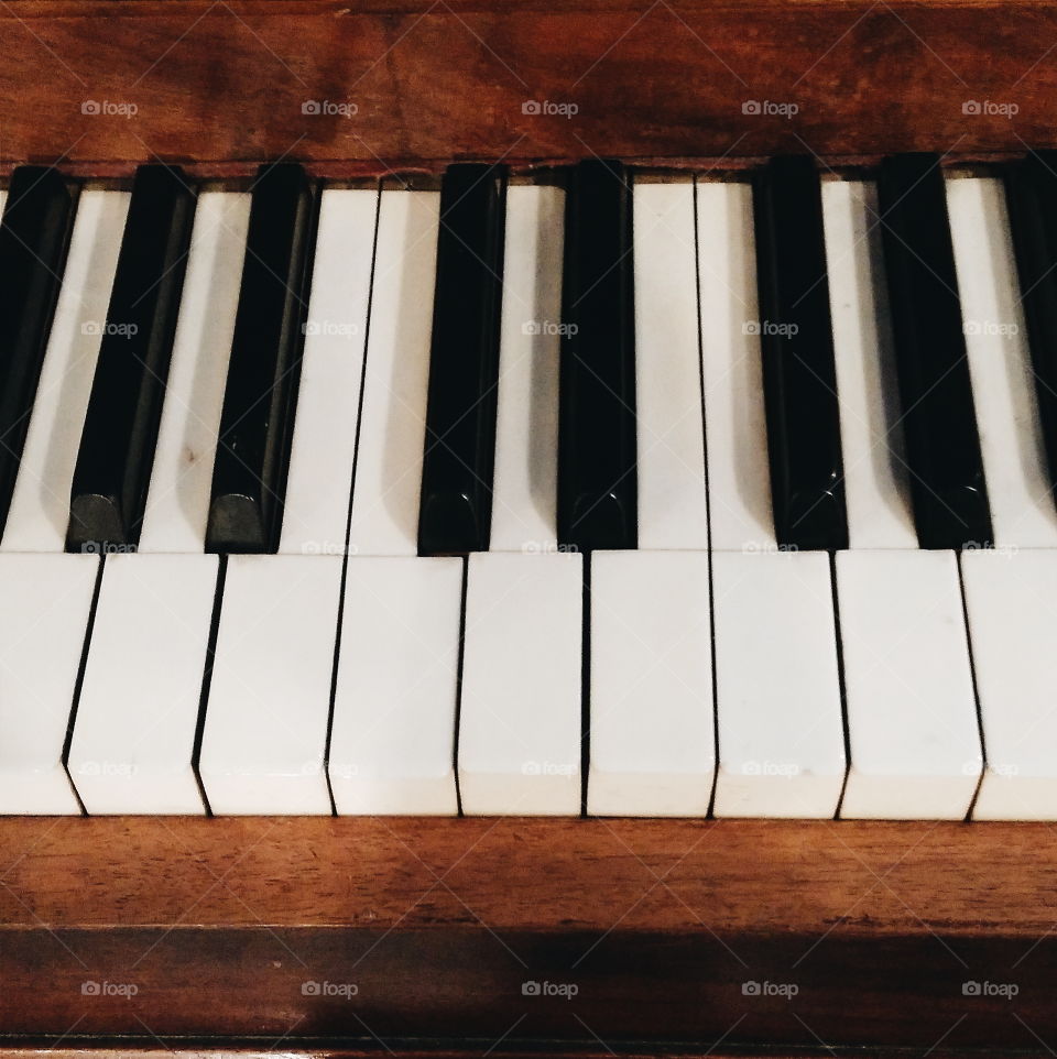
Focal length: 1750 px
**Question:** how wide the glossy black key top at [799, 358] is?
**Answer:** 14mm.

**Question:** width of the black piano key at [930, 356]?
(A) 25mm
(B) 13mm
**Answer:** (B)

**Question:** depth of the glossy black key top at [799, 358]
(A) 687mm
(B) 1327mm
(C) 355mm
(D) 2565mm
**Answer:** (C)

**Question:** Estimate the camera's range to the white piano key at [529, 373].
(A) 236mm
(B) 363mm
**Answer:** (B)

